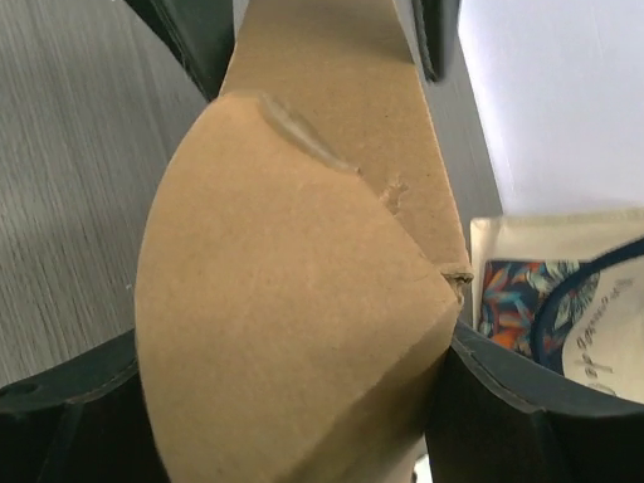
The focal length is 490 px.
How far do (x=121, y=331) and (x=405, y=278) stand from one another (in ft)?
0.89

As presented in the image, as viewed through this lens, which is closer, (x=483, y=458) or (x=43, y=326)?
(x=483, y=458)

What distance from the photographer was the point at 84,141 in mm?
317

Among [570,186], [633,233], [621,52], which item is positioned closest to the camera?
[633,233]

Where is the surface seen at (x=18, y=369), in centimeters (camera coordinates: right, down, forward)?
(-17.1, 7.2, 27.3)

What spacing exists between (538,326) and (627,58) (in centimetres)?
35.8

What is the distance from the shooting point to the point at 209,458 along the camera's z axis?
7.6cm

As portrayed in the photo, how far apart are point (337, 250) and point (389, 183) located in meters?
0.02

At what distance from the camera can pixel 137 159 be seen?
33.9 cm

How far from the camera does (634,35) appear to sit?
1.861 feet

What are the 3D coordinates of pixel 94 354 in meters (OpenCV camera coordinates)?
(-0.043, 0.021, 0.093)

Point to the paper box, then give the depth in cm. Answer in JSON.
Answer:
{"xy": [294, 320], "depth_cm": 8.8}

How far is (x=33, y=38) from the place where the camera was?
1.000 feet

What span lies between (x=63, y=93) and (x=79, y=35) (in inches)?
1.75

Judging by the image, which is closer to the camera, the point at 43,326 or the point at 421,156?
the point at 421,156

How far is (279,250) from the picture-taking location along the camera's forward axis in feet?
0.32

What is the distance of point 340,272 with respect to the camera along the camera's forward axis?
0.09 metres

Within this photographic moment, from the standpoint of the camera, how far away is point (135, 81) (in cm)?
34.7
